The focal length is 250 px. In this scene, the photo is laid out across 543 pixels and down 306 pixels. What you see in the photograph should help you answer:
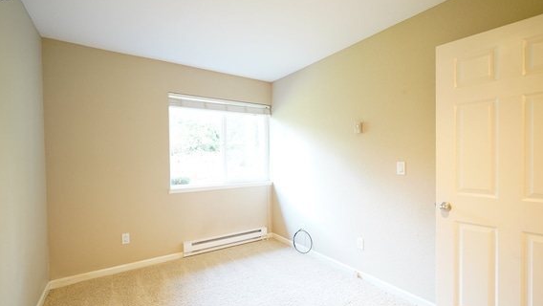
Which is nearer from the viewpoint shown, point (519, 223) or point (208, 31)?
point (519, 223)

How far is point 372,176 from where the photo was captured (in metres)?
2.43

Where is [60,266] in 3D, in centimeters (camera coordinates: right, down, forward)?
(-211, 114, 244)

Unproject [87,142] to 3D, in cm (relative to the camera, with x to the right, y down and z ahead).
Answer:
(-193, -11, 259)

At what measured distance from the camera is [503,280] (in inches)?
57.5

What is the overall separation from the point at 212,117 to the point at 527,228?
10.7 feet

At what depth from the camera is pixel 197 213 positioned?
324 centimetres

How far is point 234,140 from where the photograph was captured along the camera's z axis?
146 inches

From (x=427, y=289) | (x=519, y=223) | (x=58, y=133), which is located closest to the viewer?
(x=519, y=223)

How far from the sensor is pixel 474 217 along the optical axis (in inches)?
62.2

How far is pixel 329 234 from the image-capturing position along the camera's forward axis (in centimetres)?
289

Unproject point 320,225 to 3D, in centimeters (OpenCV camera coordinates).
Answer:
(61, 90, 302)

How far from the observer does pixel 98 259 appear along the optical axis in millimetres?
2626

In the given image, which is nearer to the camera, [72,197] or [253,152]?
[72,197]

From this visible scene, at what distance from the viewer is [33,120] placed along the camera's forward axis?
213 cm

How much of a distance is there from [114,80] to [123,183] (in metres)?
1.14

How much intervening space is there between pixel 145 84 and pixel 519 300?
12.1 feet

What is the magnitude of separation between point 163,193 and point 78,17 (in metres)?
1.89

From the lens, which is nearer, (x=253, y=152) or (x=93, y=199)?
(x=93, y=199)

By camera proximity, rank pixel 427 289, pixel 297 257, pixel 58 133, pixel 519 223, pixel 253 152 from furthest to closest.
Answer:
1. pixel 253 152
2. pixel 297 257
3. pixel 58 133
4. pixel 427 289
5. pixel 519 223

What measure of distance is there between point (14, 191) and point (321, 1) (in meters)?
2.56

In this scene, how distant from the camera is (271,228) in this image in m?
3.84

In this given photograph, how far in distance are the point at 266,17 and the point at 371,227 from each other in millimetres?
2178
